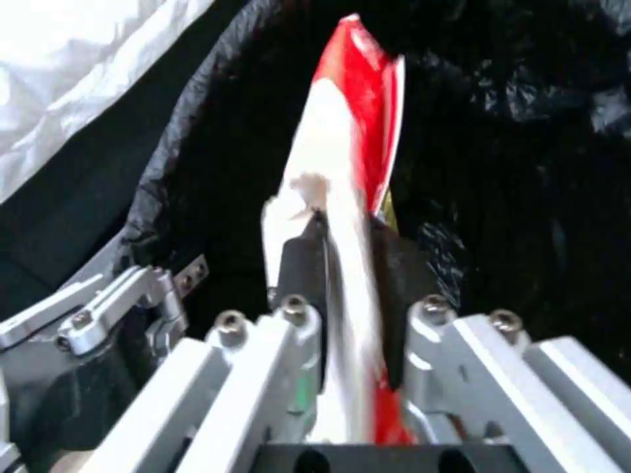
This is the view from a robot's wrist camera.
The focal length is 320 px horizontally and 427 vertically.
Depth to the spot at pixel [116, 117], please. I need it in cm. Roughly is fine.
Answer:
47 centimeters
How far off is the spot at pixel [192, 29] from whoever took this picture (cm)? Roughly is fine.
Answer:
51 centimeters
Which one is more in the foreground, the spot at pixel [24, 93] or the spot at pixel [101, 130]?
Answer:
the spot at pixel [24, 93]
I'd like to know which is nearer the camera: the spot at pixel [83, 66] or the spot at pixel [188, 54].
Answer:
the spot at pixel [83, 66]
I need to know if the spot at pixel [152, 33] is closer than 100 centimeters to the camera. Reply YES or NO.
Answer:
YES
